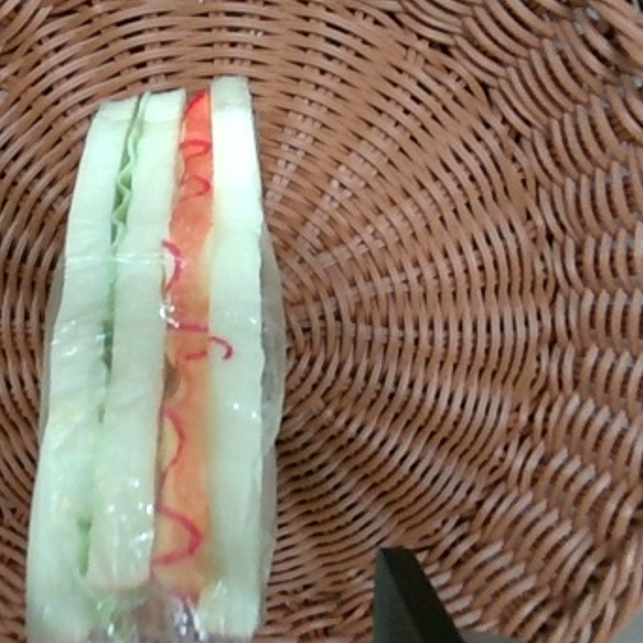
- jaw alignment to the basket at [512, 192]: right by 0.106 metres, then up by 0.082 metres
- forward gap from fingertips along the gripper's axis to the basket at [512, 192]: 0.083 metres
